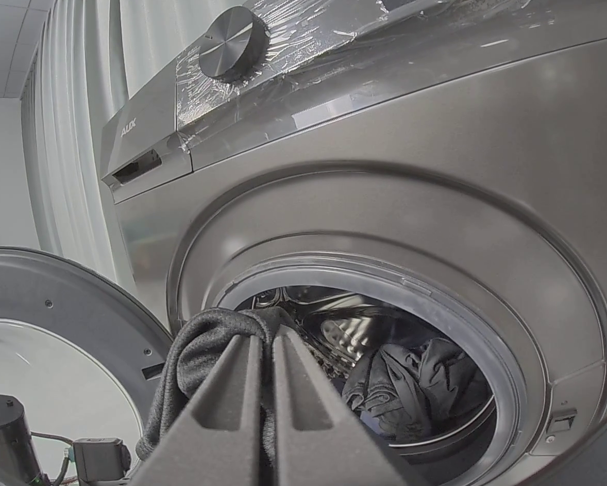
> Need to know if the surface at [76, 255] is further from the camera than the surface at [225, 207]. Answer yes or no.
yes
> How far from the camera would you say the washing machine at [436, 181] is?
approx. 149 mm
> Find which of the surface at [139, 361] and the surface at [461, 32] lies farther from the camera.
the surface at [139, 361]
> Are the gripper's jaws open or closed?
Closed, or nearly so
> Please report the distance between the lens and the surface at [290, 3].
approx. 142 mm
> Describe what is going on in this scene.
A gripper is holding a piece of dark fabric in front of a grey front-loading washing machine with its door open. More dark fabric lies inside the metal drum. Light-coloured curtains hang in the background, and clear plastic film covers part of the machine's control panel.
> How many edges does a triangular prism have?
Nine
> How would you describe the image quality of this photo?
The picture is fairly clear and evenly lit, with muted colours and some wide-angle distortion.
